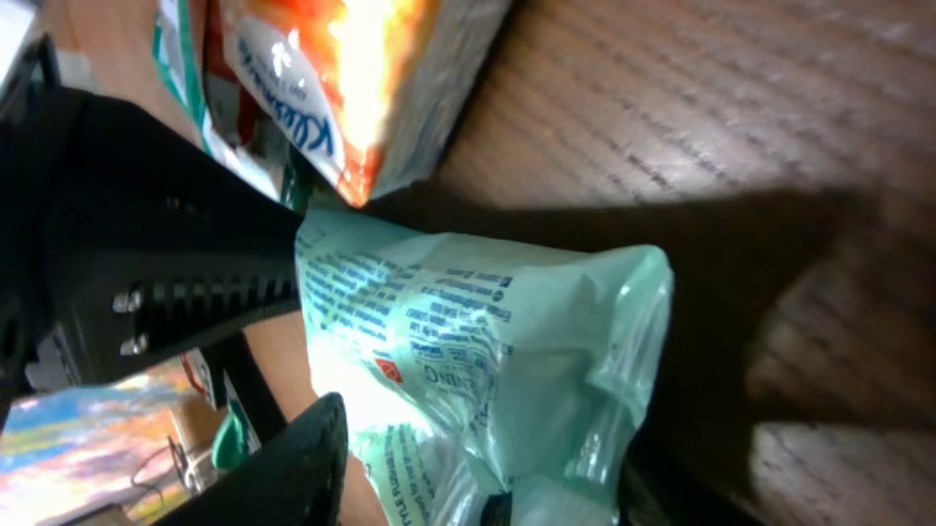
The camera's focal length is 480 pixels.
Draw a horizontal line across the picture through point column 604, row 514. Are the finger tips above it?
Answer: Yes.
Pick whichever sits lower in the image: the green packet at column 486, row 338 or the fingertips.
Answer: In the image, the fingertips appear lower than the green packet at column 486, row 338.
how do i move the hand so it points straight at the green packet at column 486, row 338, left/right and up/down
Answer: Correction is 4 mm to the right and 26 mm up.
